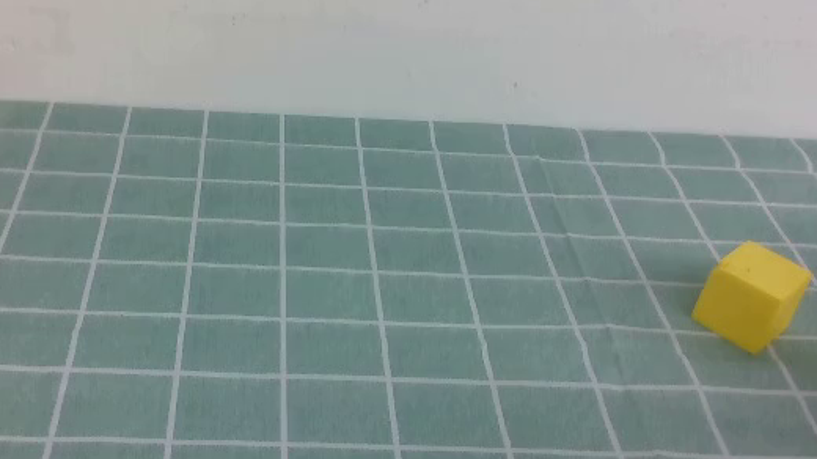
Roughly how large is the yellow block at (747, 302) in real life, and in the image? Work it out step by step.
Actual size ≈ 4.8 cm
Edges: (729, 340), (773, 252)
Size in the image = √((773 − 729)² + (340 − 252)²) = 98 px
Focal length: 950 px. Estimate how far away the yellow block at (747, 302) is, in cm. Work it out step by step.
Distance = focal length × actual size ÷ size in the image = 950 × 4.8 ÷ 98 = 46.5 cm
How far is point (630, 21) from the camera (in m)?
0.60
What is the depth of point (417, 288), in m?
0.49
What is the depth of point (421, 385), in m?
0.44
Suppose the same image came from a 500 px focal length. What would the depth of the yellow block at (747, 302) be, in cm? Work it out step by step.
Distance = focal length × actual size ÷ size in the image = 500 × 4.8 ÷ 98 = 24.5 cm
